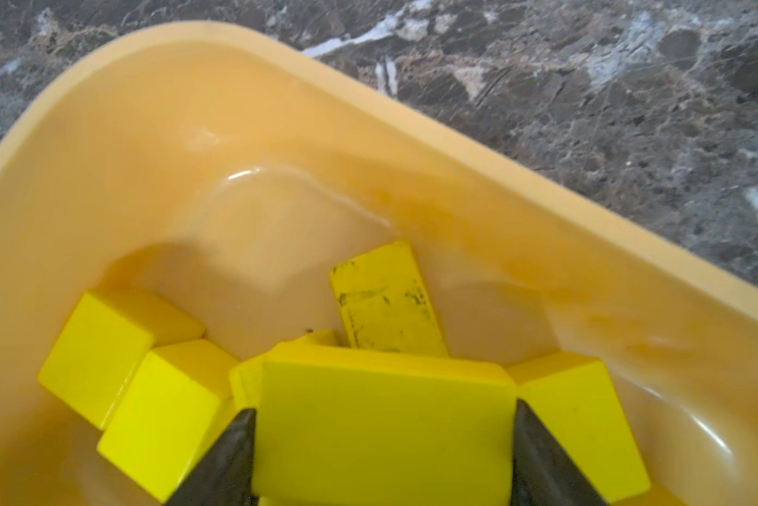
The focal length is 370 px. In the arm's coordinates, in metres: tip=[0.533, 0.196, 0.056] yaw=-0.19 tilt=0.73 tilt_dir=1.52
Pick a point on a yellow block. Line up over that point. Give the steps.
Yellow block: pixel (384, 450)
Spot straight below the gripper: (382, 422)
Gap right in the picture ≈ 0.002 m
Gap up in the picture ≈ -0.002 m
Picture right, in the arm's axes = (cos(yaw), sin(yaw)) = (cos(-0.19), sin(-0.19)) = (0.982, -0.189)
Picture up, in the arm's axes = (-sin(yaw), cos(yaw)) = (0.189, 0.982)
Move = gap right * picture right + gap up * picture up = 0.002 * (0.982, -0.189) + (-0.002) * (0.189, 0.982) = (0.002, -0.002) m
New position = tip + move = (0.533, 0.196) + (0.002, -0.002) = (0.535, 0.194) m
Distance to move = sqrt(0.002^2 + (-0.002)^2) = 0.003 m
Already lined up (within 0.02 m)? 0.003 < 0.02, so yes
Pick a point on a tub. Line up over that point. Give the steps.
Tub: pixel (143, 117)
Spot straight below the gripper: (382, 422)
Gap right in the picture ≈ -0.071 m
Gap up in the picture ≈ 0.079 m
Picture right, in the arm's axes = (cos(yaw), sin(yaw)) = (cos(-0.19), sin(-0.19)) = (0.982, -0.189)
Picture up, in the arm's axes = (-sin(yaw), cos(yaw)) = (0.189, 0.982)
Move = gap right * picture right + gap up * picture up = -0.071 * (0.982, -0.189) + 0.079 * (0.189, 0.982) = (-0.055, 0.091) m
New position = tip + move = (0.533, 0.196) + (-0.055, 0.091) = (0.478, 0.287) m
Distance to move = sqrt((-0.055)^2 + 0.091^2) = 0.106 m
Already lined up (within 0.02 m)? 0.106 >= 0.02, so no
